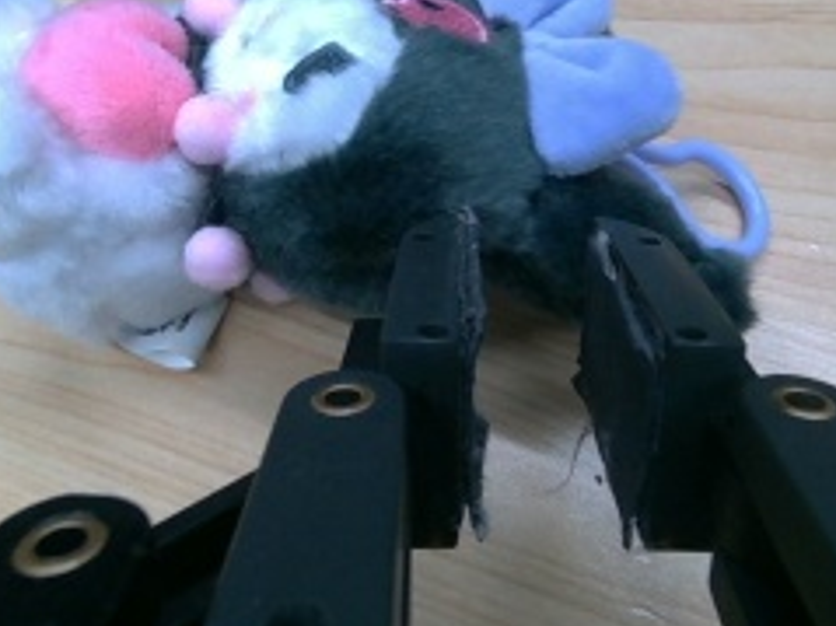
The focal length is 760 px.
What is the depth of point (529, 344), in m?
0.14
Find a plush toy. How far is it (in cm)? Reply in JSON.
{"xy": [43, 173], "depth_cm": 10.7}
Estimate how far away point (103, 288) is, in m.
0.12
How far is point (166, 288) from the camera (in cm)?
12.4
